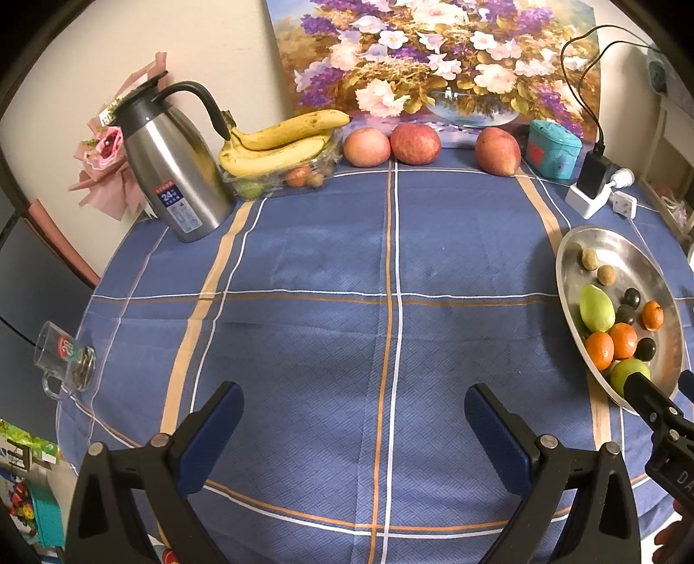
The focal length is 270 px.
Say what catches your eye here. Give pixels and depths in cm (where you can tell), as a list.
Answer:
- steel jug (173, 173): 27.6 cm
- glass mug (65, 360)

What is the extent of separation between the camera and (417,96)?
1.068 feet

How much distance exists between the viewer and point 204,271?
0.325m

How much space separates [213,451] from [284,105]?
0.554 meters

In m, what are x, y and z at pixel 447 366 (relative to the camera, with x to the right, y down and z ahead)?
(0.081, 0.052, 0.208)

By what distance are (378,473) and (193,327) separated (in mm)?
256

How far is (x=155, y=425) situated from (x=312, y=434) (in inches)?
7.65

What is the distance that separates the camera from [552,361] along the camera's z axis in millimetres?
186

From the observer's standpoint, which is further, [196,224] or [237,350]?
[196,224]

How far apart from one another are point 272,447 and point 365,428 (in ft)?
0.267

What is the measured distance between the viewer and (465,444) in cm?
17.2

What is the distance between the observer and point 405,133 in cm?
32.9

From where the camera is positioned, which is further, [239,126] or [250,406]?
[239,126]

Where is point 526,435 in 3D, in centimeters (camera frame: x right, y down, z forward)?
(5.7, 4.2, 6.4)

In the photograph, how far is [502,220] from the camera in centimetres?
27.6

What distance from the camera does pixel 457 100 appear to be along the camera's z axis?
31.5 cm

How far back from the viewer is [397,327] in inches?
9.28

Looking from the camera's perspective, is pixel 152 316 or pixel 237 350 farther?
pixel 152 316
